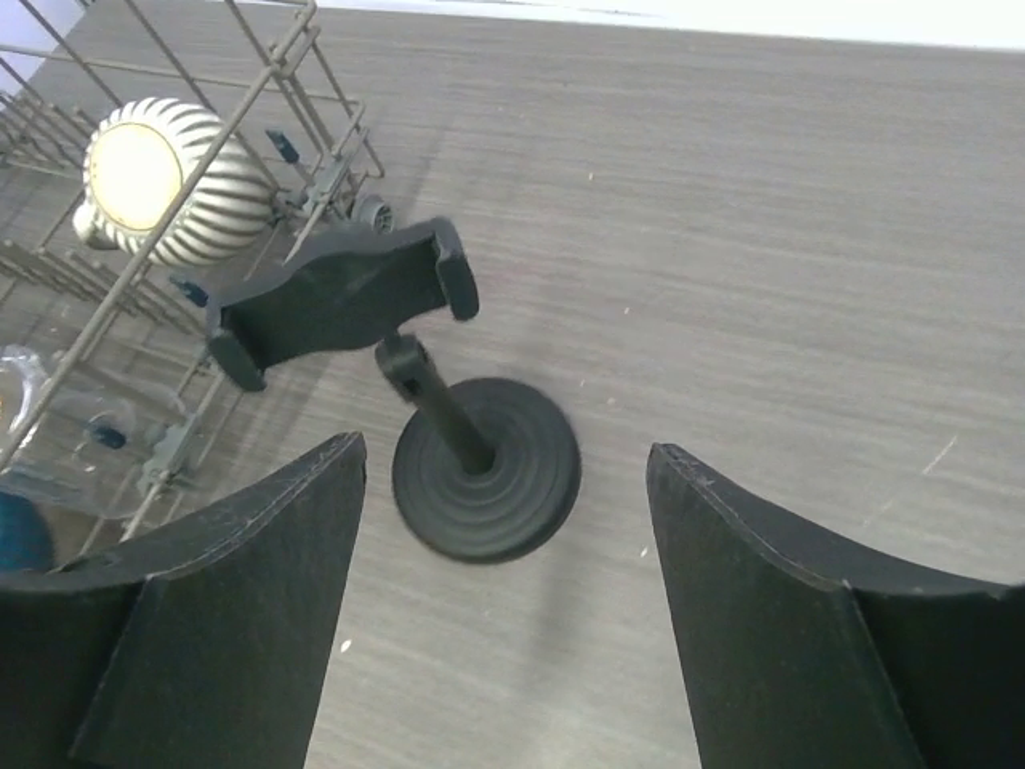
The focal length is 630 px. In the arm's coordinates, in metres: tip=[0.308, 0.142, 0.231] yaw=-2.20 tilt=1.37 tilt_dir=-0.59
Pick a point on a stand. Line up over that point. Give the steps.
Stand: pixel (486, 465)
Spot straight below the gripper: (590, 603)
Offset right in the picture ≈ -0.052 m
Offset up in the picture ≈ 0.072 m
Picture right, in the arm's axes = (cos(yaw), sin(yaw)) = (cos(-2.20), sin(-2.20)) = (-0.589, -0.808)
Picture up, in the arm's axes = (-sin(yaw), cos(yaw)) = (0.808, -0.589)
Move = offset right · picture right + offset up · picture up = -0.052 · (-0.589, -0.808) + 0.072 · (0.808, -0.589) = (0.089, 0.000) m
Target = tip + move = (0.308, 0.142) + (0.089, 0.000) = (0.397, 0.142) m
Length of the move = √(0.089² + 0.000²) = 0.089 m
Lined up already (within 0.02 m)? 0.089 ≥ 0.02, so no
